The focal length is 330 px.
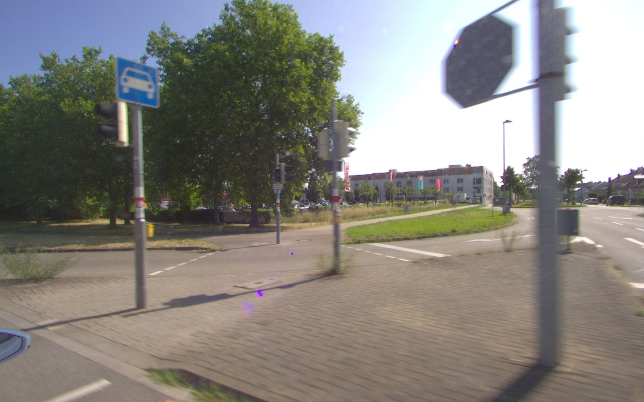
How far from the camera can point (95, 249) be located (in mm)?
12055

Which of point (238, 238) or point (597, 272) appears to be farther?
point (238, 238)

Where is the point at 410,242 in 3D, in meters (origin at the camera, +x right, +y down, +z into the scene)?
(3.76, 1.43, 14.09)

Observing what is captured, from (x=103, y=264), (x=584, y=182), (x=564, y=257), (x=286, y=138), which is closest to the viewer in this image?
(x=564, y=257)

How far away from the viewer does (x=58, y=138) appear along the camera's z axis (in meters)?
26.4

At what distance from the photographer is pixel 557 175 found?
279 centimetres

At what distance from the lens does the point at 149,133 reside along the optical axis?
1170 inches

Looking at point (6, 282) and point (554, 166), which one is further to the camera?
point (6, 282)

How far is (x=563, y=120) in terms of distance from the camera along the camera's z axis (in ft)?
9.23

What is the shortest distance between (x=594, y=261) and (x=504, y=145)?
1029 inches

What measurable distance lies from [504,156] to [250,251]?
28.1 metres

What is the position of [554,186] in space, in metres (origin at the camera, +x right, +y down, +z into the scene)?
(1.99, -0.17, 2.82)

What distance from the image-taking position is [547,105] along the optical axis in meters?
2.82

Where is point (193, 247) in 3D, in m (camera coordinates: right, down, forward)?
(-4.85, 1.45, 12.33)

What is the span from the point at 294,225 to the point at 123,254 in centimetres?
1660

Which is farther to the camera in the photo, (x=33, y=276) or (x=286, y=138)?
(x=286, y=138)

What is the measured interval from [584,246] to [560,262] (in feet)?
33.1

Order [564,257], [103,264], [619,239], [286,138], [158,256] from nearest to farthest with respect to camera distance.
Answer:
[564,257]
[103,264]
[158,256]
[619,239]
[286,138]

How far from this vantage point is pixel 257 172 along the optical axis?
67.6ft

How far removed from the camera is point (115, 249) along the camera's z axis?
39.6 feet

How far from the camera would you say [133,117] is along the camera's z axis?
193 inches

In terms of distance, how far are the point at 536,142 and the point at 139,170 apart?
29.9m

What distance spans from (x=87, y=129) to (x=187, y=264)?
78.1 feet
